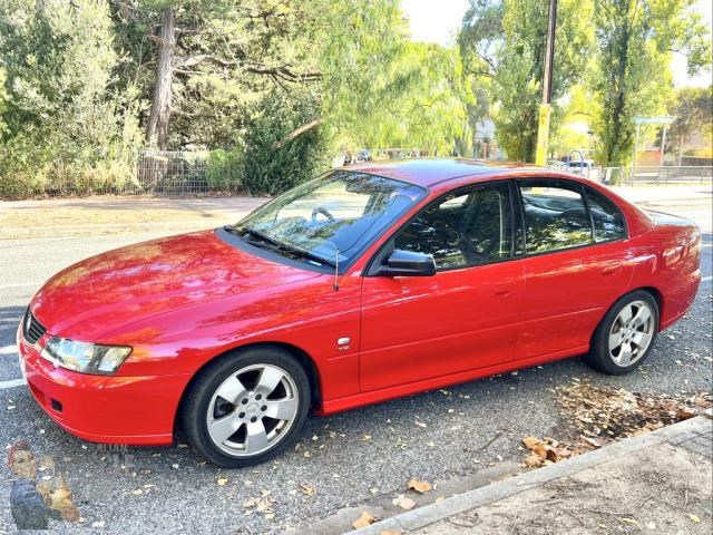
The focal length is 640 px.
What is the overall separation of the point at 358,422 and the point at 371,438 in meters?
0.21

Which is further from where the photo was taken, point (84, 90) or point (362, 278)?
point (84, 90)

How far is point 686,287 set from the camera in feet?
16.9

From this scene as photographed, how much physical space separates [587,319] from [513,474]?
1.51 m

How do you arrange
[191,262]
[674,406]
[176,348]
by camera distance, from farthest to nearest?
[674,406]
[191,262]
[176,348]

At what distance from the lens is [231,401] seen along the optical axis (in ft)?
10.5

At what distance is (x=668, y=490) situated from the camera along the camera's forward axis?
3.27 m

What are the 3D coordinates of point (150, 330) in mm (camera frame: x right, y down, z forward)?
(-970, 297, 3000)

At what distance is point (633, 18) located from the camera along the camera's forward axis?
26.2 meters

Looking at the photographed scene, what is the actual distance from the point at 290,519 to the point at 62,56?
1547 centimetres

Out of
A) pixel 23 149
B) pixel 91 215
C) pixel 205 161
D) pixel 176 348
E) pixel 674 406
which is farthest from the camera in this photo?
pixel 205 161

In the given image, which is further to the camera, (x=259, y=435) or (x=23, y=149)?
(x=23, y=149)

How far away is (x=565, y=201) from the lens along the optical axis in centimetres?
453

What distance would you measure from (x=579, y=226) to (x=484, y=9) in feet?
82.3

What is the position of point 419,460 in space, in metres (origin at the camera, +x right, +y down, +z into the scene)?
(0.35, 1.08, 3.54)

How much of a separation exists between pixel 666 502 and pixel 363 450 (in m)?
1.57

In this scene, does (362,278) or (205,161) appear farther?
(205,161)

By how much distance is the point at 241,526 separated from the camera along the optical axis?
2.86 metres

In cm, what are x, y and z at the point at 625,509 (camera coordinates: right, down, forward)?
(130, 117, 307)

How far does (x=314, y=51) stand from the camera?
20203 millimetres

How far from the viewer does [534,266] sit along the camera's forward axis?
13.6ft

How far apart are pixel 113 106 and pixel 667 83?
76.6ft

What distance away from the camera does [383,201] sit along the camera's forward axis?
3973 millimetres
